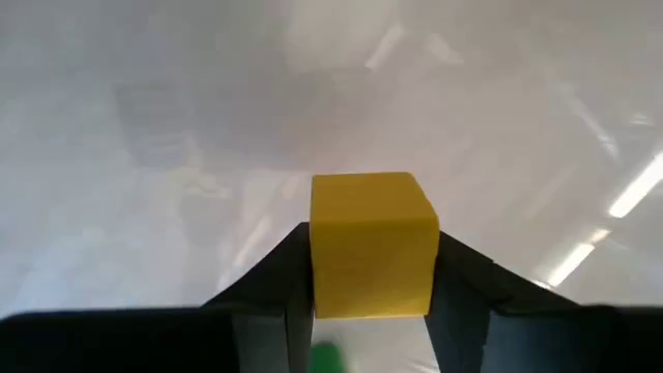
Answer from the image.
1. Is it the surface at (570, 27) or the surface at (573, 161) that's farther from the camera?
The surface at (573, 161).
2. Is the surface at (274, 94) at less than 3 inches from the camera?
No.
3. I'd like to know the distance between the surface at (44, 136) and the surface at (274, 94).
Approximately 3.2 inches.
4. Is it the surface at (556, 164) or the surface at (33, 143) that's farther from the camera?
The surface at (556, 164).
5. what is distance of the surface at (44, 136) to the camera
Approximately 4.6 inches.
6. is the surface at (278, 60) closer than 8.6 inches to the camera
Yes.
